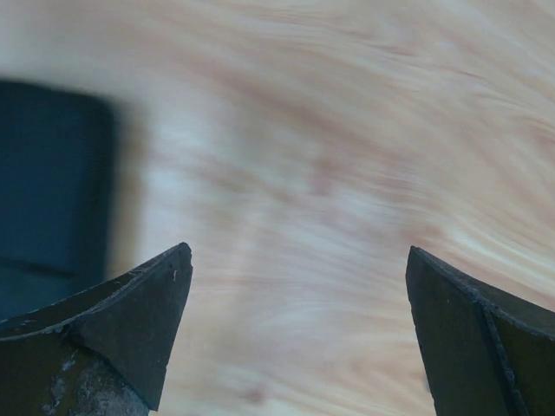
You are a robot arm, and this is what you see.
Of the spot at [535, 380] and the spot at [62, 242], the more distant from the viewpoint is the spot at [62, 242].
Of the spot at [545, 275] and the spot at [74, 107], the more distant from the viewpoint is the spot at [545, 275].
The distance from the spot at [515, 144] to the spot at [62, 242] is thirty-one centimetres.
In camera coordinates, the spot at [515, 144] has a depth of twenty-six centimetres.
